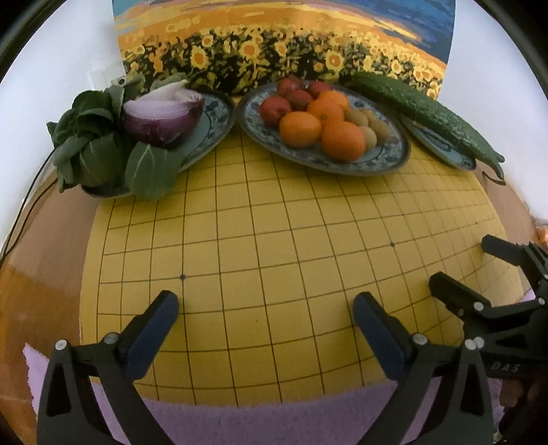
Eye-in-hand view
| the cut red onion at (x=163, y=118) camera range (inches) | 5 |
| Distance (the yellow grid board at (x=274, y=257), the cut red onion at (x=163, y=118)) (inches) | 5 |
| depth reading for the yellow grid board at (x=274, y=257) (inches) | 5 |
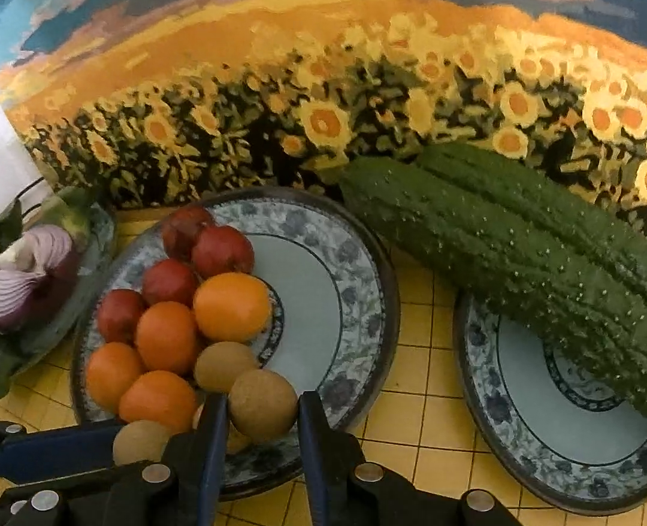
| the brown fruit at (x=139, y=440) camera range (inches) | 4 |
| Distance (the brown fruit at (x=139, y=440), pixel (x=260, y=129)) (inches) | 7 |
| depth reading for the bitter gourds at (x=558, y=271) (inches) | 4 |
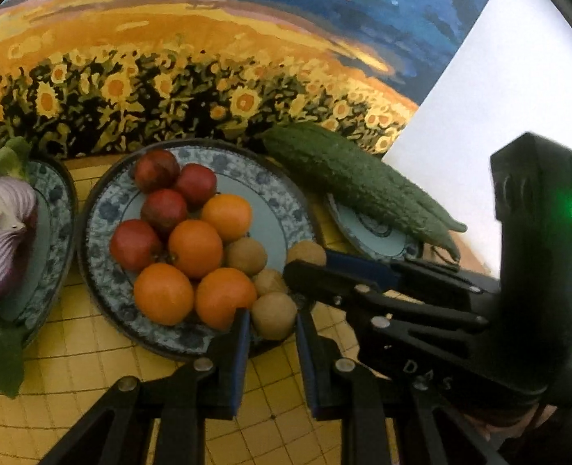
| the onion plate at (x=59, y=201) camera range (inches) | 5 |
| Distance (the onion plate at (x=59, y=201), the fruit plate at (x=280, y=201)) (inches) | 7 |
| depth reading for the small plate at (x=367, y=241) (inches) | 10 |
